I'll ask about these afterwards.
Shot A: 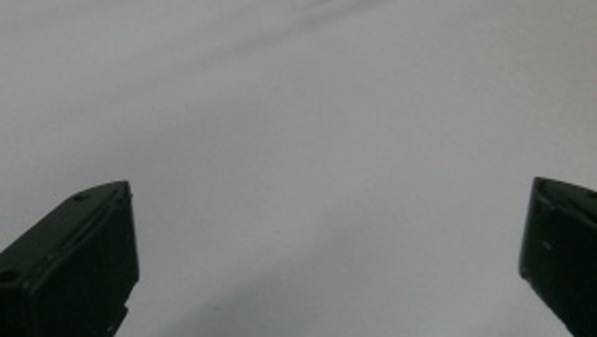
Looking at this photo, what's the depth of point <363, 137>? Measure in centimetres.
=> 18.9 cm.
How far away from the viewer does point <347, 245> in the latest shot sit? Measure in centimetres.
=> 15.8 cm.
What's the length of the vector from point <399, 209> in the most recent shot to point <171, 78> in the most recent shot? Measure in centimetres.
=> 10.9 cm.
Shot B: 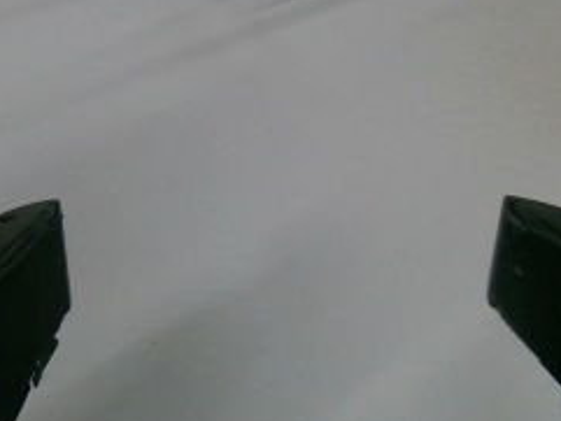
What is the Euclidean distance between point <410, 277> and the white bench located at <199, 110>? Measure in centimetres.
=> 9.7 cm.
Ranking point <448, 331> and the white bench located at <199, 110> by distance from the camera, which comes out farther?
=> The white bench located at <199, 110>.
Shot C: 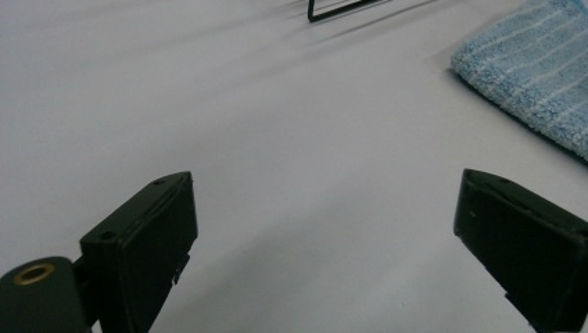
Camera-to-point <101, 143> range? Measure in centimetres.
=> 16.2 cm.
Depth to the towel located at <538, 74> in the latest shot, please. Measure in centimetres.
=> 20.0 cm.
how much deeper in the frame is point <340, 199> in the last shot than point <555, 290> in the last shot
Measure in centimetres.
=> 9.2 cm.
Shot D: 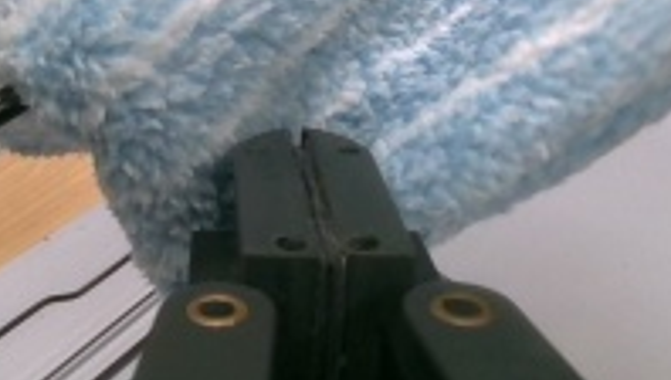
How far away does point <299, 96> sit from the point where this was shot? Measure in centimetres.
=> 10.4 cm.
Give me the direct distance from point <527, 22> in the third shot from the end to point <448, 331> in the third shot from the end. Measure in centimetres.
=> 18.6 cm.
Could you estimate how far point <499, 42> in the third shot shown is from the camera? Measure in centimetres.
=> 21.0 cm.
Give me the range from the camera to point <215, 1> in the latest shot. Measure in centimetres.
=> 9.4 cm.
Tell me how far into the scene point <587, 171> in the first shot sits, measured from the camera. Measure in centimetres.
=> 19.4 cm.
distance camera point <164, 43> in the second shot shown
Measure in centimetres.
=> 21.1 cm.
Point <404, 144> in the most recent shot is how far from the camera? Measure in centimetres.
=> 10.8 cm.
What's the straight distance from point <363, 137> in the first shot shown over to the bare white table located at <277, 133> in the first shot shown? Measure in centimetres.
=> 3.6 cm.
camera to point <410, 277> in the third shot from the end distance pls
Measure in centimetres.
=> 16.7 cm.
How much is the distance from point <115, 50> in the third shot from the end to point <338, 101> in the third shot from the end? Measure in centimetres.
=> 9.5 cm.
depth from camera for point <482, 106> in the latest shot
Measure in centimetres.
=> 11.2 cm.
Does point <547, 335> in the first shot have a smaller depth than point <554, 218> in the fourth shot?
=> Yes.
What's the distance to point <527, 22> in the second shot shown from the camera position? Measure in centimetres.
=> 26.7 cm.
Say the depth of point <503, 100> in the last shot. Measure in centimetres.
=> 11.3 cm.
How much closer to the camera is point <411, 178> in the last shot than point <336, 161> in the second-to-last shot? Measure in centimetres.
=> 6.1 cm.
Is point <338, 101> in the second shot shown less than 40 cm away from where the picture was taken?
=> Yes.
